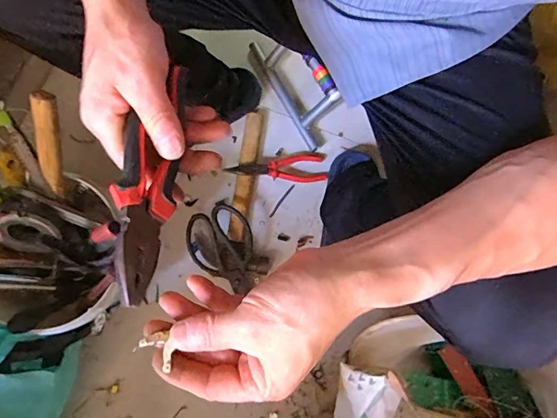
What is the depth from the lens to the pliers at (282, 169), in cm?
77.6
